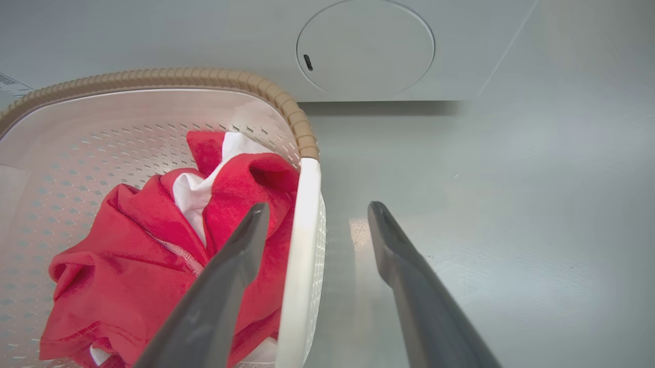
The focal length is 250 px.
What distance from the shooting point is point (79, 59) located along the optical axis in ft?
0.852

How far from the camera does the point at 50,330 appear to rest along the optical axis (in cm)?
15.7
